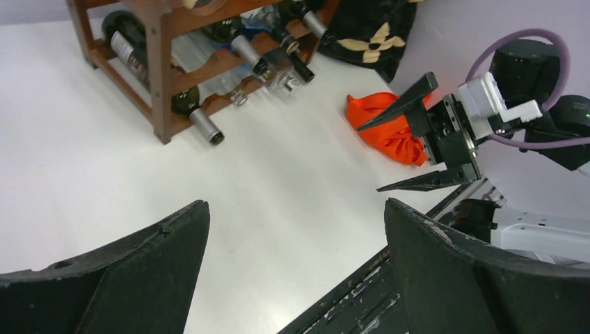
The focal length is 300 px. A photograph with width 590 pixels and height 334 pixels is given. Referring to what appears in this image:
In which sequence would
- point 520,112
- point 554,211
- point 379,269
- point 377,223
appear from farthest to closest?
point 554,211, point 377,223, point 379,269, point 520,112

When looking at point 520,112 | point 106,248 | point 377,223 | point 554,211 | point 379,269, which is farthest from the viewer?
point 554,211

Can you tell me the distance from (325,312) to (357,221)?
0.601 ft

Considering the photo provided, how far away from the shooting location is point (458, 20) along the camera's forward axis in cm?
71.5

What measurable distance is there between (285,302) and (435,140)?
1.096 ft

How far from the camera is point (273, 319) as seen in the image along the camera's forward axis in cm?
46.1

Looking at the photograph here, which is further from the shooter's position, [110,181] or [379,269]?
[379,269]

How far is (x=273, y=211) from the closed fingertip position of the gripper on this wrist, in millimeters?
404

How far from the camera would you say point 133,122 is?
1.753ft

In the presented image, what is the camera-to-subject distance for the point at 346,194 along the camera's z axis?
2.041 ft

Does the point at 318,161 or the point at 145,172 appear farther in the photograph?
the point at 318,161

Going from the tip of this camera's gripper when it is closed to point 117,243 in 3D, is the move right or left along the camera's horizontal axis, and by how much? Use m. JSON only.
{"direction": "left", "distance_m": 0.054}

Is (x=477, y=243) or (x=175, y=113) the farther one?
(x=175, y=113)

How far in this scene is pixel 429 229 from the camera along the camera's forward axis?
10.0 cm

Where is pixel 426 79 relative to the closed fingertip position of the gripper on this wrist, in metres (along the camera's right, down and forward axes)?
(0.152, -0.123, 0.204)

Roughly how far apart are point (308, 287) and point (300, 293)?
0.057 ft

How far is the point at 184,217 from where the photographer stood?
0.385ft

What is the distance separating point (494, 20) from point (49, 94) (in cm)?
89.8

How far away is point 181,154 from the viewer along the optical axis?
53.6 cm

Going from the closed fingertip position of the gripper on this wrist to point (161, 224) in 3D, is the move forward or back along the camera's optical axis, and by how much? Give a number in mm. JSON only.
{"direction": "back", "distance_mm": 41}

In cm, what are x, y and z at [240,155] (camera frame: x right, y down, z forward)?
(-11.4, -2.4, 57.8)

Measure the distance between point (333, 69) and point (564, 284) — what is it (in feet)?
2.649

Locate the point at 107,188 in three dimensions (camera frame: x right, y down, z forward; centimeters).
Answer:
(-30.0, 3.3, 46.6)

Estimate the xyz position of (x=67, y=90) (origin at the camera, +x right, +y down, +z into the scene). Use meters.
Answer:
(-0.405, -0.135, 0.520)

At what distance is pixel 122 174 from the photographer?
19.09 inches

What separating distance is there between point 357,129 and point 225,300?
12.60 inches

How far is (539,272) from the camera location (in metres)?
0.061
